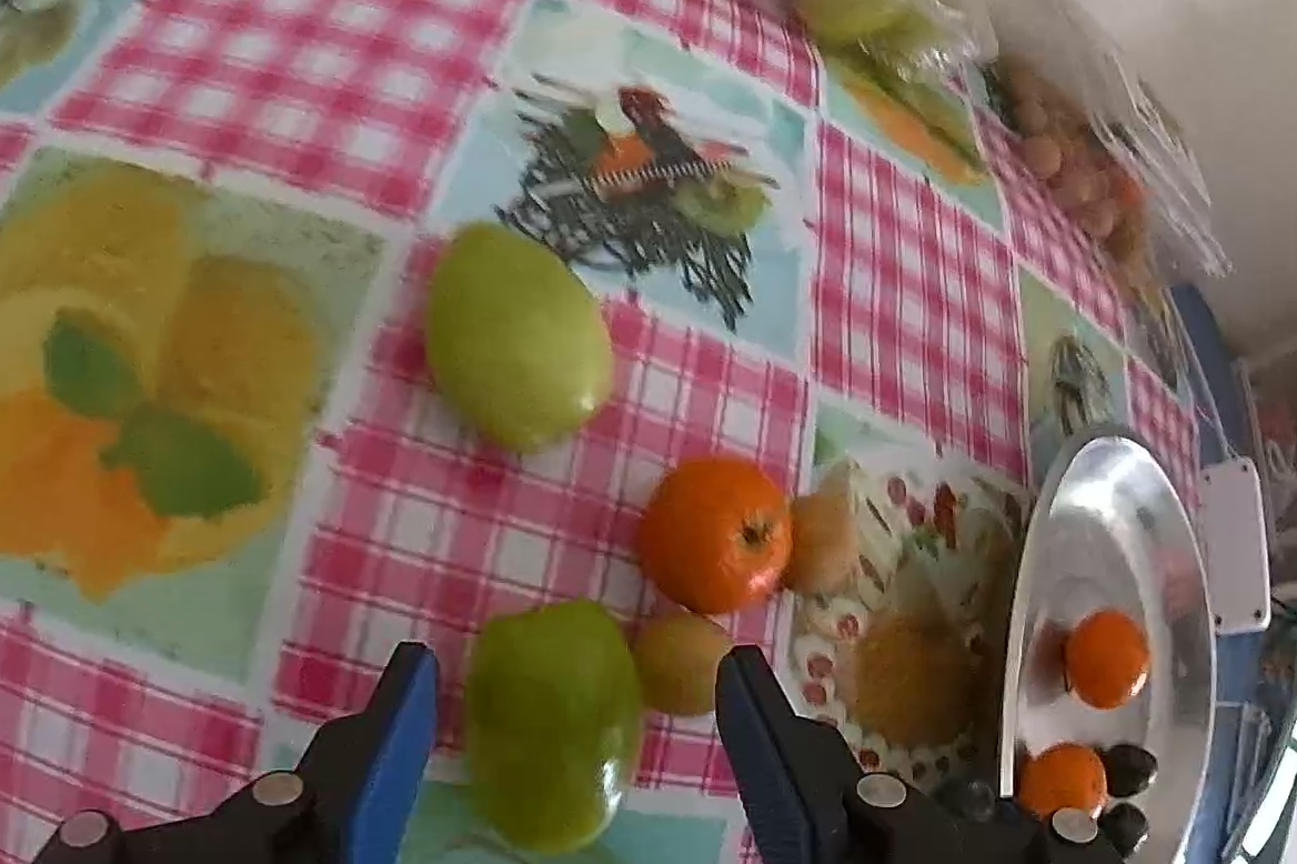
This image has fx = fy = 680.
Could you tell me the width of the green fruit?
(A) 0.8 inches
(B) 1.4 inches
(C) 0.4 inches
B
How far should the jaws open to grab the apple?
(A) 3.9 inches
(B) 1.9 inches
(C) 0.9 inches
B
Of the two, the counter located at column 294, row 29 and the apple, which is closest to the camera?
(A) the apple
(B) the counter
A
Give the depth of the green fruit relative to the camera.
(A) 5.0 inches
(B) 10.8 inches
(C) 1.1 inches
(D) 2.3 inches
A
